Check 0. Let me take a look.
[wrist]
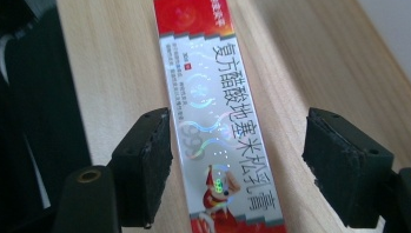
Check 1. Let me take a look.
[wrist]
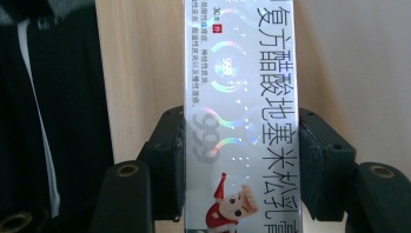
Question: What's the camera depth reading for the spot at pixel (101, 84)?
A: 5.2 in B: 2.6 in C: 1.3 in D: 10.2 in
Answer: D

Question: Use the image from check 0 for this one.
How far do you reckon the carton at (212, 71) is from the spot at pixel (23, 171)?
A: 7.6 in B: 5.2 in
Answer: A

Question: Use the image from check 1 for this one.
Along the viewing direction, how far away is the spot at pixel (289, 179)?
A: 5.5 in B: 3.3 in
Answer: B

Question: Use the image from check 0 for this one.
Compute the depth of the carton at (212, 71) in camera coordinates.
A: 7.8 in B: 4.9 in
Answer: B

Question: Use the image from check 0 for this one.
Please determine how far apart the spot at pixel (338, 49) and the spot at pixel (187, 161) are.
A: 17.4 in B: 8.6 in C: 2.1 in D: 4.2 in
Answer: D

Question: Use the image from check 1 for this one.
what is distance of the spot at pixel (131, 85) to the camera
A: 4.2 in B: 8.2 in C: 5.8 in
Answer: B

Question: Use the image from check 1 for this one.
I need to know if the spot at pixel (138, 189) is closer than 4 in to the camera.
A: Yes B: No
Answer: A

